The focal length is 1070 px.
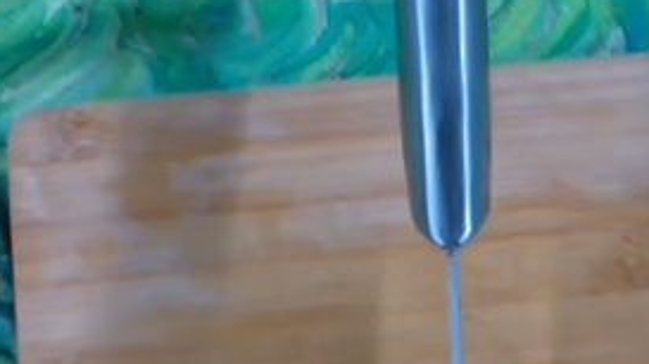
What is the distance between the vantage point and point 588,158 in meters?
0.348

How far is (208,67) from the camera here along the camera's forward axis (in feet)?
1.251

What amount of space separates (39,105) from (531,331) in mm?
184

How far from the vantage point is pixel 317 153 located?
0.358 m

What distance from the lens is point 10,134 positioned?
372mm

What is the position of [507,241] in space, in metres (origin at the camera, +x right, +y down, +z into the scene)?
(0.060, 0.020, 0.348)

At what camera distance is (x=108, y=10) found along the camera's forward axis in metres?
0.384

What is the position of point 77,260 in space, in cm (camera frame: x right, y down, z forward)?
(-7.9, 2.5, 36.3)

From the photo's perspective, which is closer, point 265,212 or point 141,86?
point 265,212

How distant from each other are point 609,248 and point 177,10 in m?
0.169

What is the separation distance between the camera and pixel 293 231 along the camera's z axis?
0.356 metres

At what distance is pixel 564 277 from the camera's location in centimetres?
34.5

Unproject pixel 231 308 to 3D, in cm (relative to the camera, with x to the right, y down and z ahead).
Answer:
(-3.0, 4.1, 35.6)

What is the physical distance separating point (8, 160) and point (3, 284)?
41mm

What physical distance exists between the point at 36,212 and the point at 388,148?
4.57 inches

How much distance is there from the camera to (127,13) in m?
0.383

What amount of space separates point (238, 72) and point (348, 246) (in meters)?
0.075

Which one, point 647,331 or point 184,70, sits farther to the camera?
point 184,70

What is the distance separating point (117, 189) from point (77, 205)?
0.014 meters

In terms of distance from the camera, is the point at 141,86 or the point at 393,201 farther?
the point at 141,86

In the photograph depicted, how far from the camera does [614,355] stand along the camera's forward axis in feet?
1.116
